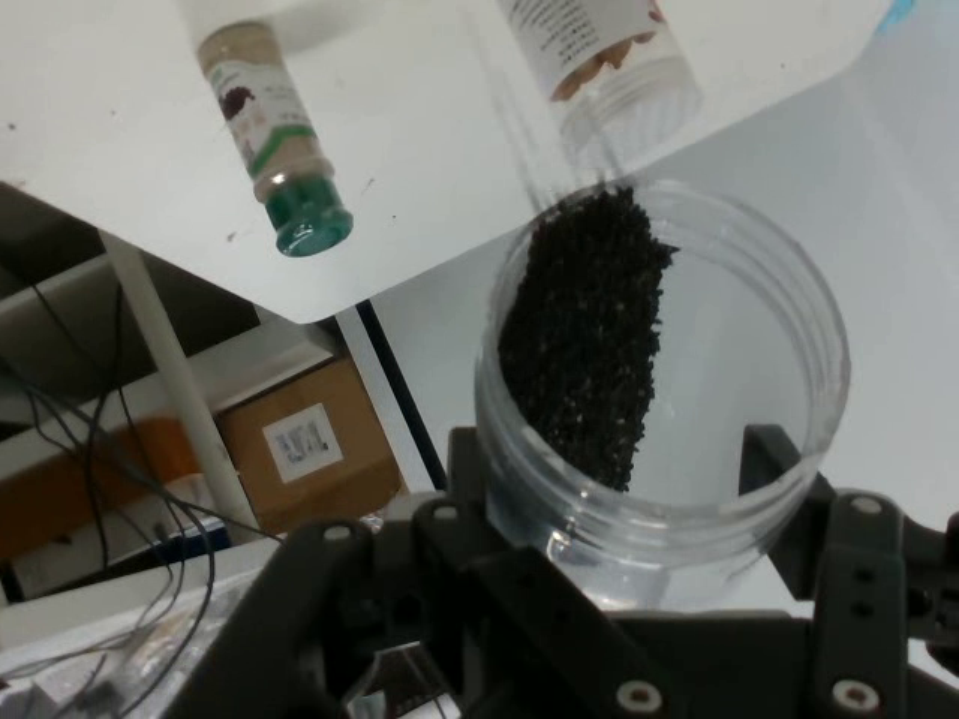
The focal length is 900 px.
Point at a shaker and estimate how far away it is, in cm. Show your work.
Location: (277, 144)
Edge pixels: (240, 153), (310, 123)
Size in the image = sqrt((310 - 240)^2 + (153 - 123)^2) = 76 px
True size ≈ 3.4 cm
Depth = focal length * true size / size in the image = 900 * 3.4 / 76 = 40.3 cm
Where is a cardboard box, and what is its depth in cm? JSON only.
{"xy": [307, 441], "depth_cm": 136.7}
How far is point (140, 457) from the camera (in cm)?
124.5
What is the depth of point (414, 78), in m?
0.53
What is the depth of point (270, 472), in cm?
137.2
